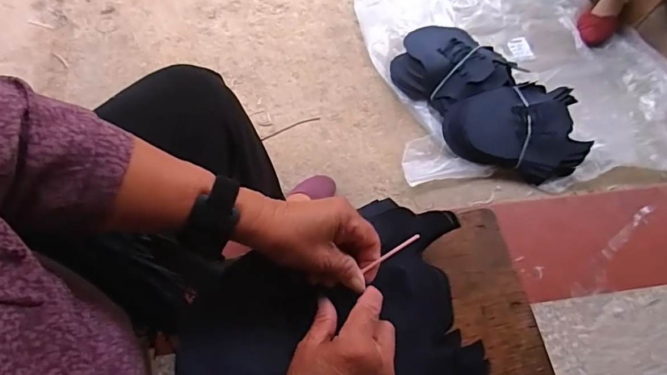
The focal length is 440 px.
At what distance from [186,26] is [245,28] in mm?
152

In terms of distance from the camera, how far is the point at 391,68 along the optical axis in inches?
43.86

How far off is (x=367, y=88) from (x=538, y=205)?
468 mm

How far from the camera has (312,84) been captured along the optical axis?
1.092m

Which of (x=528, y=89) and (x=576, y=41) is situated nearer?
(x=528, y=89)

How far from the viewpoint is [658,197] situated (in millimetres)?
1065

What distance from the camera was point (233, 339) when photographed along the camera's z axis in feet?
1.329

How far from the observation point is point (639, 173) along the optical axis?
1087 mm

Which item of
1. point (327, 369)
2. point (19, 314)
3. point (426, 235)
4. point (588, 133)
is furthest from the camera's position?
point (588, 133)

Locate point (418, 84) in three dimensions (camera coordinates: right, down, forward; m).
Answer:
(0.197, -0.243, 1.088)

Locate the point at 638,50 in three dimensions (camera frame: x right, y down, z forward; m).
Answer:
(0.777, -0.350, 1.240)

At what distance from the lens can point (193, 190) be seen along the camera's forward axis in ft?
1.096

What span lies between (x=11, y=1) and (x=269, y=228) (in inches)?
48.48

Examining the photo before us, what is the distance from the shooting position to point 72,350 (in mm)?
266

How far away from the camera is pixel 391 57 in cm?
114.9

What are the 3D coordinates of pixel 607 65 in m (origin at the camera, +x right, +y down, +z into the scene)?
(0.707, -0.316, 1.250)

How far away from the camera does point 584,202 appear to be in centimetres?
102.4

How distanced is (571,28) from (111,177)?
132.9 centimetres

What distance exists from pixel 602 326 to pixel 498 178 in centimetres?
35.9

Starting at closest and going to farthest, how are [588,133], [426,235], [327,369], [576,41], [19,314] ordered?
1. [19,314]
2. [327,369]
3. [426,235]
4. [588,133]
5. [576,41]

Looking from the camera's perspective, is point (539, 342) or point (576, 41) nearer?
point (539, 342)

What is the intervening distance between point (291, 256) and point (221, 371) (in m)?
0.142

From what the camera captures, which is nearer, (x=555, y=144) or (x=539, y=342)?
(x=539, y=342)
